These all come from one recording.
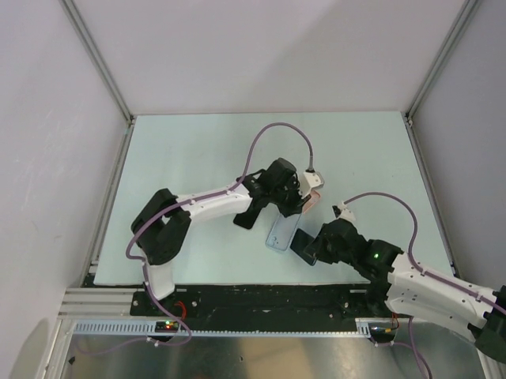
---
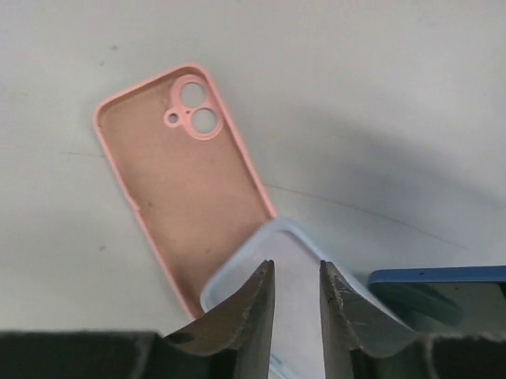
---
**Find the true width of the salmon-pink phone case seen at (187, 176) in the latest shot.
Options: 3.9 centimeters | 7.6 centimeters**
7.6 centimeters

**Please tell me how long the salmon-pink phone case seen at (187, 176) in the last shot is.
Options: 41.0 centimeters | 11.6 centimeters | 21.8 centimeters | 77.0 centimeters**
11.6 centimeters

